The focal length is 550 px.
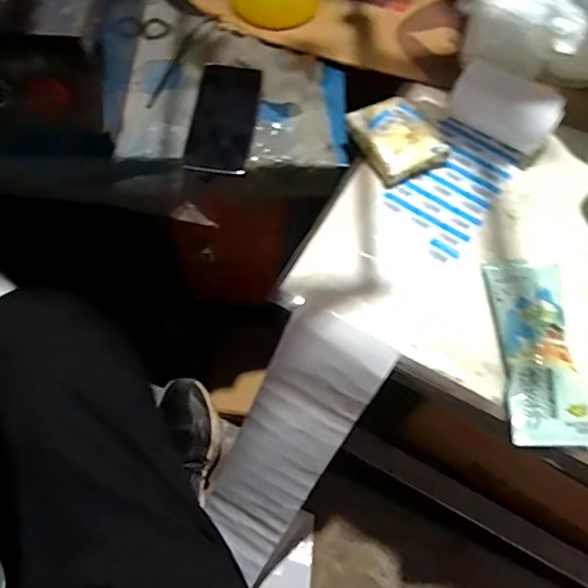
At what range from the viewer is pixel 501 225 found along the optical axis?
603 mm

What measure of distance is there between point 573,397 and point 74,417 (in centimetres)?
46.0

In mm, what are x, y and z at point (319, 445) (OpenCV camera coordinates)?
(29, 171, 622)

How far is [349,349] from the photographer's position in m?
0.54

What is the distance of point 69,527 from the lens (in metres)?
0.48

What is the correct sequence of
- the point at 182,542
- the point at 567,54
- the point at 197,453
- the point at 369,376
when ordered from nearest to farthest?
1. the point at 182,542
2. the point at 369,376
3. the point at 567,54
4. the point at 197,453

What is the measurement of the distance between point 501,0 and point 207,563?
71.2cm

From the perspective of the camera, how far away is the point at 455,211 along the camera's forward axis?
2.018ft

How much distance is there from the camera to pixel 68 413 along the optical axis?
20.09 inches

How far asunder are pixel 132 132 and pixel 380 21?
36.8cm

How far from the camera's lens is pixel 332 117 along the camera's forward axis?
2.251 ft

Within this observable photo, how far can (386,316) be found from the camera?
21.68 inches

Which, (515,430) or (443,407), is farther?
(443,407)

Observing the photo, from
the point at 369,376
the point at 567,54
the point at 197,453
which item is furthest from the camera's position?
the point at 197,453

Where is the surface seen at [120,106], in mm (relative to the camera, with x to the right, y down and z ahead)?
(-208, -224, 659)

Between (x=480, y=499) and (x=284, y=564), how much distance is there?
364 millimetres

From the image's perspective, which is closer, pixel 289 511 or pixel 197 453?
pixel 289 511

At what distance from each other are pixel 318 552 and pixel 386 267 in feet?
1.73

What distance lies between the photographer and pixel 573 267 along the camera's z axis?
586 mm

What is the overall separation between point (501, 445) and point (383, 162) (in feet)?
1.69

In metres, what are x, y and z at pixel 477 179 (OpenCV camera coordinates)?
(0.212, -0.132, 0.636)

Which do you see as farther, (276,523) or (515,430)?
(276,523)

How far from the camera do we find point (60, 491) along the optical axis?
1.600 ft
